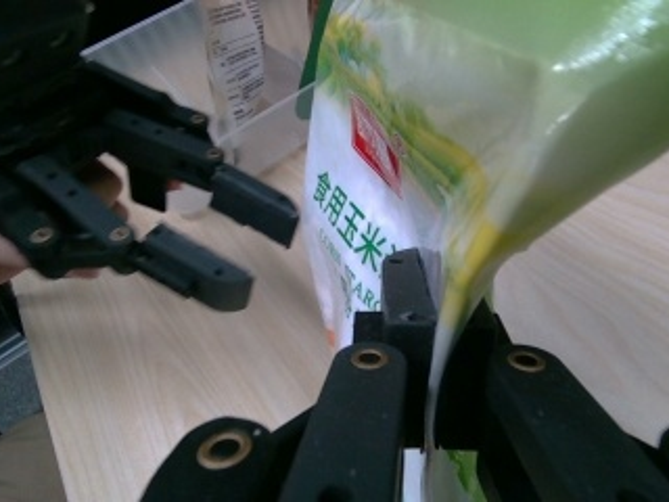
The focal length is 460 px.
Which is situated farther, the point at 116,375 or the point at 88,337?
the point at 88,337

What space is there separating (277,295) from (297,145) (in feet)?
0.459

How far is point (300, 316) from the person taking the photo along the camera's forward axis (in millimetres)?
276

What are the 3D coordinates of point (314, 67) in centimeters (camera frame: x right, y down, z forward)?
(-1.4, -13.3, 33.2)

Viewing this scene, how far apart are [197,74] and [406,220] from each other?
37.8cm

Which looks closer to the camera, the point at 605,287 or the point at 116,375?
the point at 605,287

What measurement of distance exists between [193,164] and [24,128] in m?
0.061

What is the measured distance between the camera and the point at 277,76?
1.308 ft

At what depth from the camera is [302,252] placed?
0.310m

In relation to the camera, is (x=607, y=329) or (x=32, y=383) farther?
(x=32, y=383)

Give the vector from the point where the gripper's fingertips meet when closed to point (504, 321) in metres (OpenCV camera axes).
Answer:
(0.072, 0.031, 0.124)

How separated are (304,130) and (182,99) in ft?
0.464

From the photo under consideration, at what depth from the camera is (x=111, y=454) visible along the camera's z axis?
0.836 ft

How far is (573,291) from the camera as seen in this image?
23.4cm

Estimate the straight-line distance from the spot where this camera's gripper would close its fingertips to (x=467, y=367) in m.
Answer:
0.039

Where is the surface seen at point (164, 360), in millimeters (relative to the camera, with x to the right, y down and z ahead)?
(-102, 66, 285)

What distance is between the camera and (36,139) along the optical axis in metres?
0.183

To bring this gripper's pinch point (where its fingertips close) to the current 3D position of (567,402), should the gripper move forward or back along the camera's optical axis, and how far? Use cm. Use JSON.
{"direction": "back", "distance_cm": 5.5}

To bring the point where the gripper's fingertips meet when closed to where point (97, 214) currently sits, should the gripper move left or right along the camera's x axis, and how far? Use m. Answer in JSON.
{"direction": "left", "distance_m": 0.103}

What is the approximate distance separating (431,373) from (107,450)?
0.805 ft

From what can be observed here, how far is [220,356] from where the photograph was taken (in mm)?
275

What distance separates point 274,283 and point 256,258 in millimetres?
29

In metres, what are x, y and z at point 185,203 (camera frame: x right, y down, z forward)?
(-0.110, -0.035, 0.348)

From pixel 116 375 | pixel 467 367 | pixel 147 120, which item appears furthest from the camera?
pixel 116 375

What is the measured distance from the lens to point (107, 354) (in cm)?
30.0

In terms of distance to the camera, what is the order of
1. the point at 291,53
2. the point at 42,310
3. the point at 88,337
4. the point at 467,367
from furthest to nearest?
the point at 291,53 > the point at 42,310 > the point at 88,337 > the point at 467,367

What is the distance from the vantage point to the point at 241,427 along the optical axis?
0.190ft
